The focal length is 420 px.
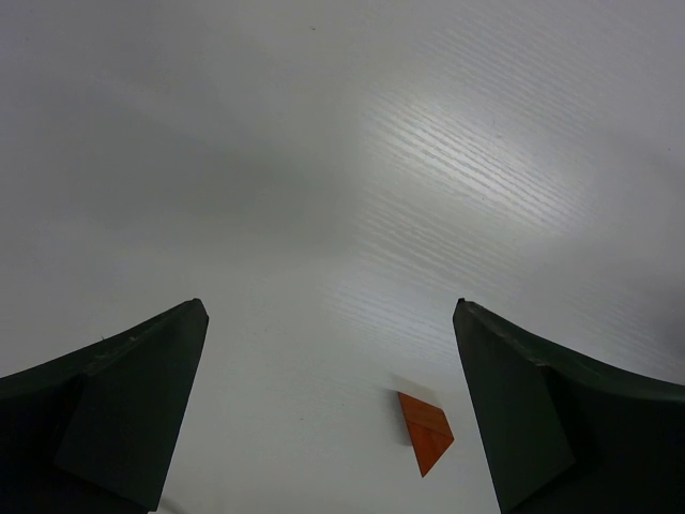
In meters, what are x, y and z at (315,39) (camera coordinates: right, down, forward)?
(-0.016, -0.112, 0.213)

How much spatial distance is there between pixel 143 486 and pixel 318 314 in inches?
6.95

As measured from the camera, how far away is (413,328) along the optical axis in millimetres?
285

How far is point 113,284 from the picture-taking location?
25.8cm

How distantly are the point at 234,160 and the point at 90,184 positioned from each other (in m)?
0.08

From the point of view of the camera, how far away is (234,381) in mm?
292

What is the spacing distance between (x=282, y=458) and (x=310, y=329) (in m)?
0.12

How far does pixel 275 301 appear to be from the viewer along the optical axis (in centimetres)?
27.0

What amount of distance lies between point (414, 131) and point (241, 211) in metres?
0.11

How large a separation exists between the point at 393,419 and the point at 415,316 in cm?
9.0

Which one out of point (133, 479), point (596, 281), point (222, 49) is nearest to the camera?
point (133, 479)

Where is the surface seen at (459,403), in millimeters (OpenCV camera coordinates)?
(85, 109, 314)

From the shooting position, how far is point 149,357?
106mm

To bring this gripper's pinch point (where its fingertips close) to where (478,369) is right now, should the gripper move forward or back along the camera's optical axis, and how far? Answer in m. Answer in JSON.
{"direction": "back", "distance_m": 0.028}

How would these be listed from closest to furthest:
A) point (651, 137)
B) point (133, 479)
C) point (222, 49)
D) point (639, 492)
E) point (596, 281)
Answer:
point (639, 492), point (133, 479), point (222, 49), point (651, 137), point (596, 281)

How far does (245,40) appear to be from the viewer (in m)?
0.21

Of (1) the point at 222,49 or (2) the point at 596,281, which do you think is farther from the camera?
(2) the point at 596,281

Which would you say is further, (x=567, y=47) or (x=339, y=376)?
(x=339, y=376)

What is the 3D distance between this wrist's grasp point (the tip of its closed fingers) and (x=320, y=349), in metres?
0.14

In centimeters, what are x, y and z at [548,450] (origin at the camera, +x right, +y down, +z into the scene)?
(3.9, 3.7, 8.0)

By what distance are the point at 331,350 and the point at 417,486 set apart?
0.511ft

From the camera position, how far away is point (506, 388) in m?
0.10

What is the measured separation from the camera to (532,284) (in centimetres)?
27.9

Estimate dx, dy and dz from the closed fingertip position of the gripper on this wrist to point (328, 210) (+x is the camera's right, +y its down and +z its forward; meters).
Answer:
(-0.004, -0.046, 0.100)

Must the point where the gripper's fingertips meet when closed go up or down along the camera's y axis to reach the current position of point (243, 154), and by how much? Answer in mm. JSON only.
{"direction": "up", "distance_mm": 76}

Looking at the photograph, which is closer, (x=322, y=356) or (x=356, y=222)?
(x=356, y=222)

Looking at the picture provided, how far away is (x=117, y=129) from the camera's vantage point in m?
0.22
